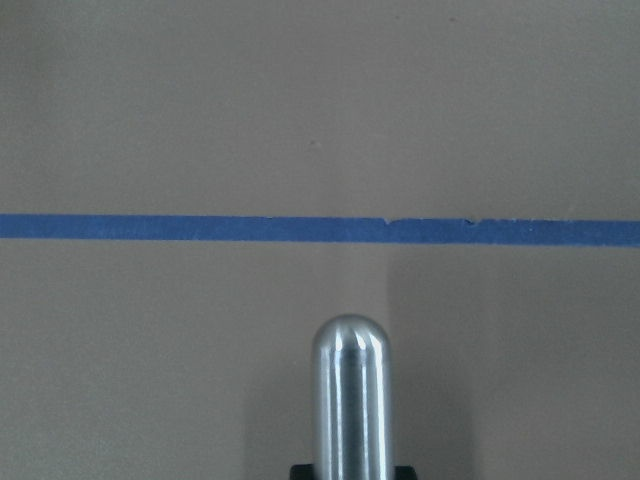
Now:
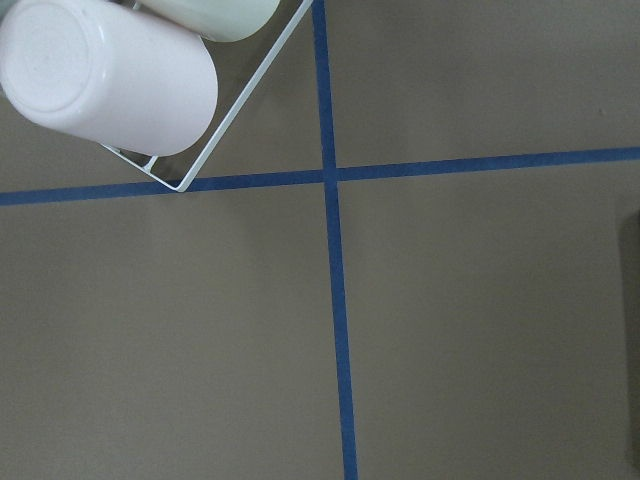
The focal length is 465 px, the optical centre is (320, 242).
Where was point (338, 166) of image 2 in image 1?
out of view
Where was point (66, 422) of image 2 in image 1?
out of view
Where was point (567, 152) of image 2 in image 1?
[246, 217]
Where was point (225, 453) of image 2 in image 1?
out of view
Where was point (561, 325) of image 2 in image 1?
out of view
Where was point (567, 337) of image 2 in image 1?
out of view
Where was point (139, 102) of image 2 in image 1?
out of view
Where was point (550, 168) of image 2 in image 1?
[211, 244]
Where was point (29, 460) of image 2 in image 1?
out of view
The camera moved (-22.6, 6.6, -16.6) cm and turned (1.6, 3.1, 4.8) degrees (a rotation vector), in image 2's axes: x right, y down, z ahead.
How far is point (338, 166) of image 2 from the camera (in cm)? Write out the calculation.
In image 1: out of view, so can't triangulate
Depth ≈ 35.0 cm
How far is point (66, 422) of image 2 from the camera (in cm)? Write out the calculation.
In image 1: out of view, so can't triangulate
Depth ≈ 34.8 cm
